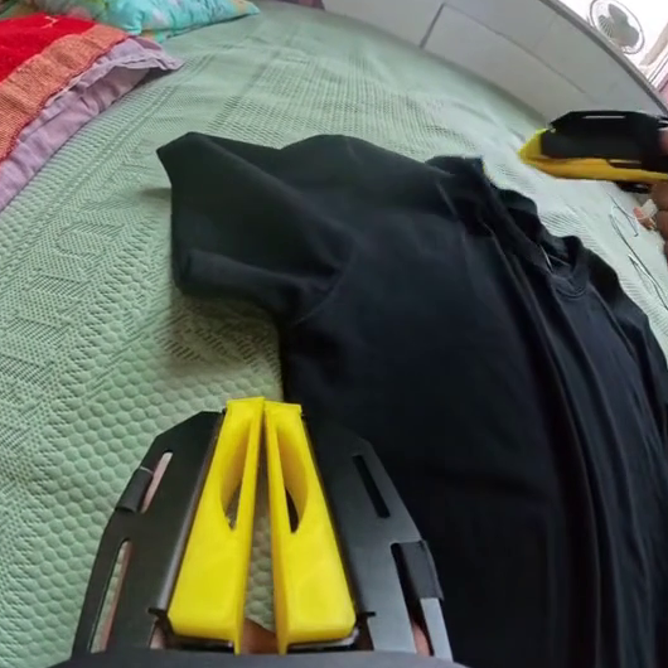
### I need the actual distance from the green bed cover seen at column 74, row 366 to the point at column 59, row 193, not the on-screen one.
17.6 cm

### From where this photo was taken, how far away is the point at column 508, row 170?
54.3 cm

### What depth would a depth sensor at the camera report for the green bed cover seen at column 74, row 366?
16.5 cm

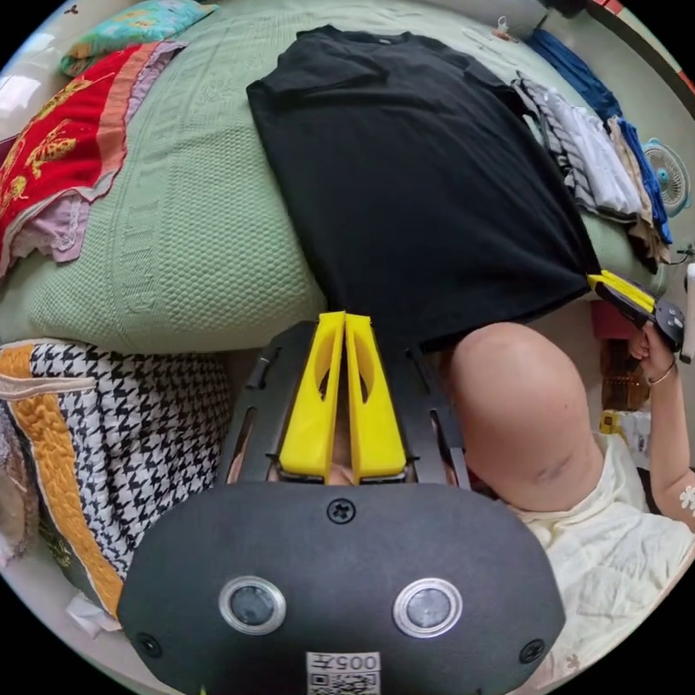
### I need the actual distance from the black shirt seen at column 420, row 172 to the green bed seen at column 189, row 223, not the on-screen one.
29.6 cm

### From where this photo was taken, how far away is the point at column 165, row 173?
21.1 cm

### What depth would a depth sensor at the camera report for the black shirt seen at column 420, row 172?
24.9 cm

